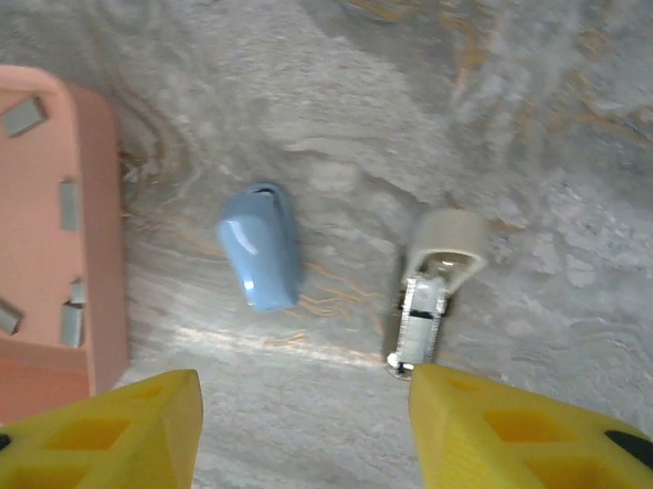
For alignment with the orange tray at 10,251, the direction of travel is left.
Moving straight along its axis, the tool tip reaches the level of the orange tray at 10,251 after sixteen centimetres.
